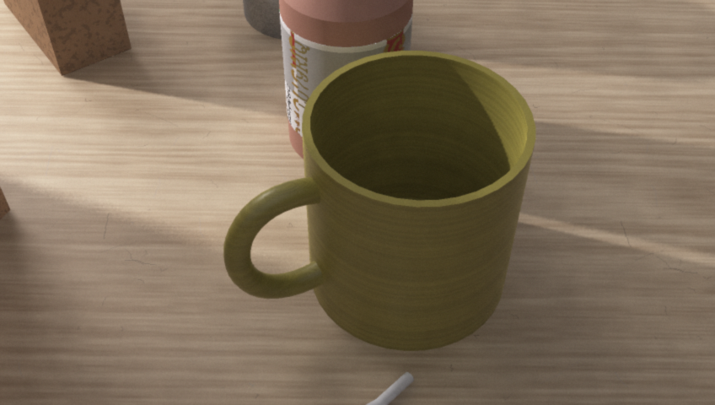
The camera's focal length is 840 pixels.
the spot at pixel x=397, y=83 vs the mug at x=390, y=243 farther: spot at pixel x=397, y=83
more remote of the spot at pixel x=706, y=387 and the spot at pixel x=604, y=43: spot at pixel x=604, y=43
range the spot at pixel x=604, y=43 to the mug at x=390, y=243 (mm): 251
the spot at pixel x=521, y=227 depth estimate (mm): 382
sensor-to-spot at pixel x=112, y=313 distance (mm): 348
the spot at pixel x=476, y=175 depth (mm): 359
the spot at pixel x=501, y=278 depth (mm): 333
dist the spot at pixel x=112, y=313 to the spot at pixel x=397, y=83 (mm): 151
